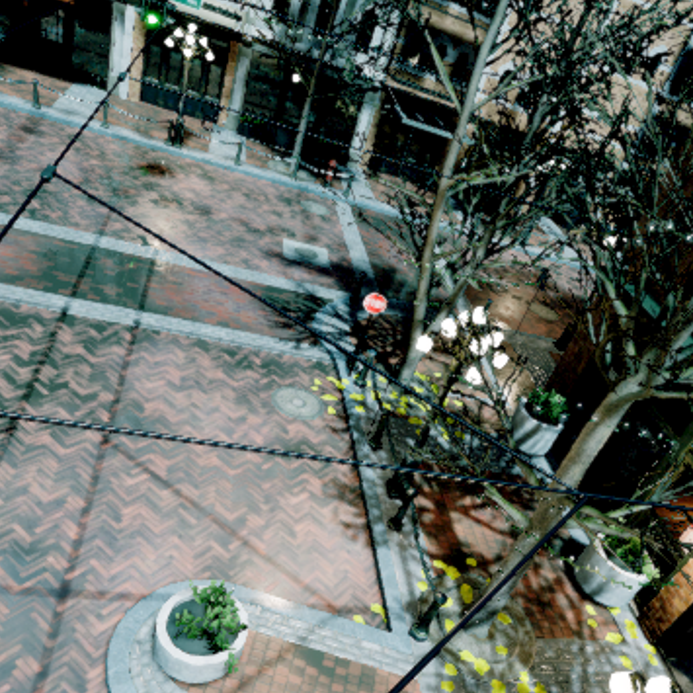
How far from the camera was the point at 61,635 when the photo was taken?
707 centimetres

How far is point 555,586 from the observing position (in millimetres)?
9777

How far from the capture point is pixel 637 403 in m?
10.9

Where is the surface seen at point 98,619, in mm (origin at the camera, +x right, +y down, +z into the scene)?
(-2970, 3312, 7353)

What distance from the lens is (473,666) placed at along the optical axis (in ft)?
26.2

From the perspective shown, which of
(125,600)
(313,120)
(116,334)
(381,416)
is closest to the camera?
(125,600)

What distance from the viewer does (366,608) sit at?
853 cm

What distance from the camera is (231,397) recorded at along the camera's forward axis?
11849 mm

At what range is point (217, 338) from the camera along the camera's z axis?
1343 cm

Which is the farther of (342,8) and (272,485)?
(342,8)

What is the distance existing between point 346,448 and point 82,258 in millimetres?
7572

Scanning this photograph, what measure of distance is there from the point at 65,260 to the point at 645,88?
2499 cm

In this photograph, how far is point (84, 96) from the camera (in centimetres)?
2414

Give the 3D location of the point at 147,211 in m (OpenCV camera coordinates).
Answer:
(-5.31, -3.49, 17.78)

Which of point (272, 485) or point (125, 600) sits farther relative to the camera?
point (272, 485)

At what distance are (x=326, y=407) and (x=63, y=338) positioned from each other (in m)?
5.00

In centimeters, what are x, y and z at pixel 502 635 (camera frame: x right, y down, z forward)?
(229, 425, 858)

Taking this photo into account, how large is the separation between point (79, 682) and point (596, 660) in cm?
705

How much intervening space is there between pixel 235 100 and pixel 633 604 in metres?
23.1

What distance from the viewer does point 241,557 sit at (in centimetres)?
871

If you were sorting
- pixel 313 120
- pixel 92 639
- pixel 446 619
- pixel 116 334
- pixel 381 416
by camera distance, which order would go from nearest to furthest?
1. pixel 92 639
2. pixel 446 619
3. pixel 381 416
4. pixel 116 334
5. pixel 313 120

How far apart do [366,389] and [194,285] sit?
4.91 m
